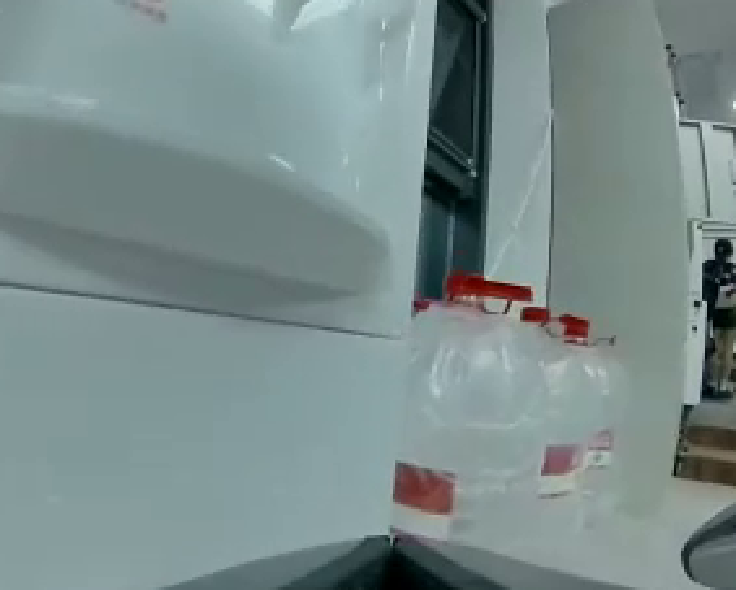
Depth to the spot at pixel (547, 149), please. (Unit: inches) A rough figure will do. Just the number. 50
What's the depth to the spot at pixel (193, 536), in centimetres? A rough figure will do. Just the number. 14
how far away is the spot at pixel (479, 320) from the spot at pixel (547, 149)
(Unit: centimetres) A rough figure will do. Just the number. 107
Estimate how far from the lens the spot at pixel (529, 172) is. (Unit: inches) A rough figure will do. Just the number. 52
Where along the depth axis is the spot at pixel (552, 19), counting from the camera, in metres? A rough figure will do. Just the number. 1.33
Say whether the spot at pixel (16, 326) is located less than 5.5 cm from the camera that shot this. No
